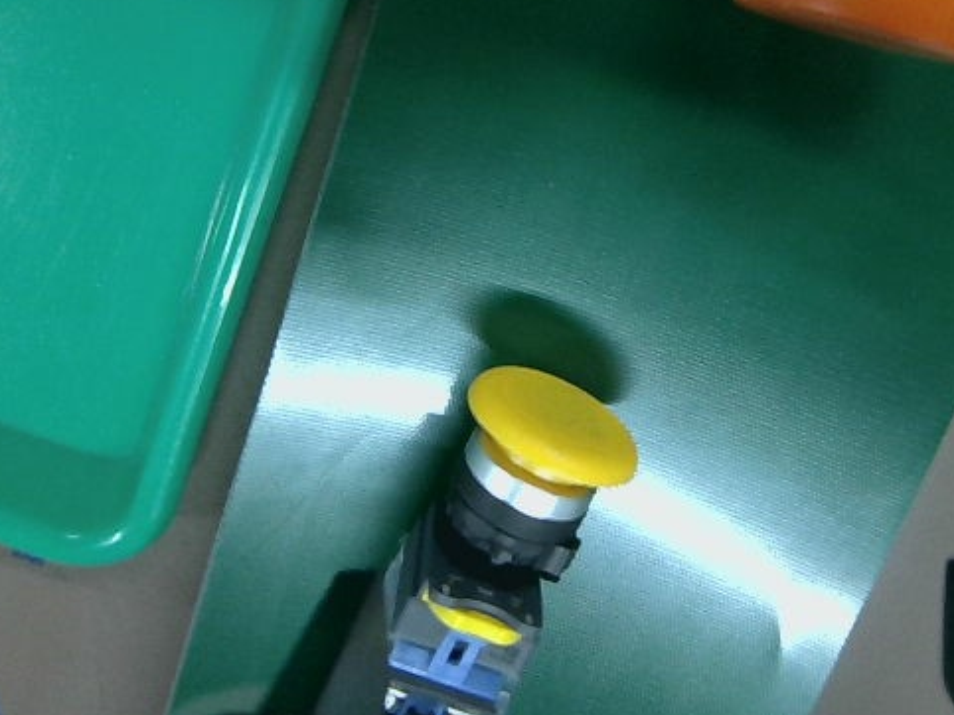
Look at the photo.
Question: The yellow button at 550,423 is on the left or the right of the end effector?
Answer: left

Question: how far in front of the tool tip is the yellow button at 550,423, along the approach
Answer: 0.030m

